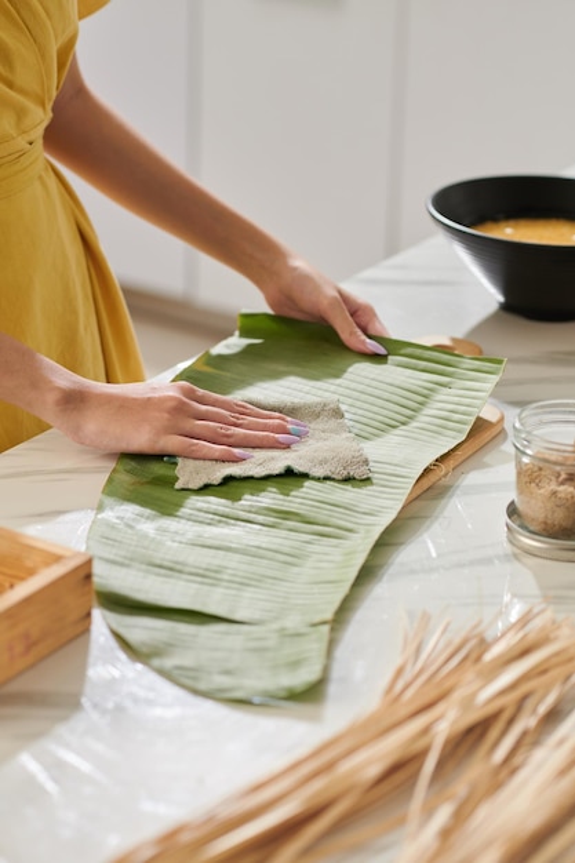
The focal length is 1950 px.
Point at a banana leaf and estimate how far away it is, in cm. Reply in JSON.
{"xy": [270, 532], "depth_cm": 143.9}
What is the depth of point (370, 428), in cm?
159.8
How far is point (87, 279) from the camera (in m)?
1.879
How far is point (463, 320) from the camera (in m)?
1.877
